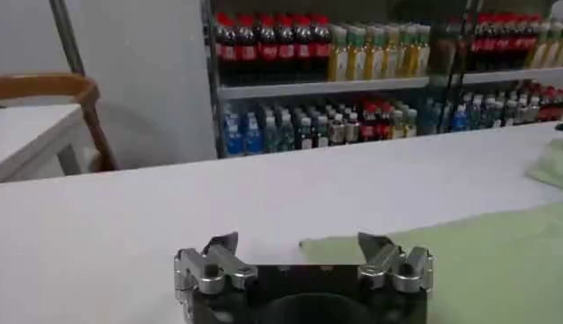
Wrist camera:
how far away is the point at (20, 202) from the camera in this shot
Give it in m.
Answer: About 0.328 meters.
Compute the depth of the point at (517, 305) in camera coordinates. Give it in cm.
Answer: About 20.9 centimeters.
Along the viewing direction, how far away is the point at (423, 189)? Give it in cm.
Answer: About 34.7 centimeters.
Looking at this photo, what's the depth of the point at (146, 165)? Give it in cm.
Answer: About 175.1 centimeters.
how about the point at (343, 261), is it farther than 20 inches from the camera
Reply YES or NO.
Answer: NO.
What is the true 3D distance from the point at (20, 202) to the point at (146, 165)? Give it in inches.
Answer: About 59.5 inches.
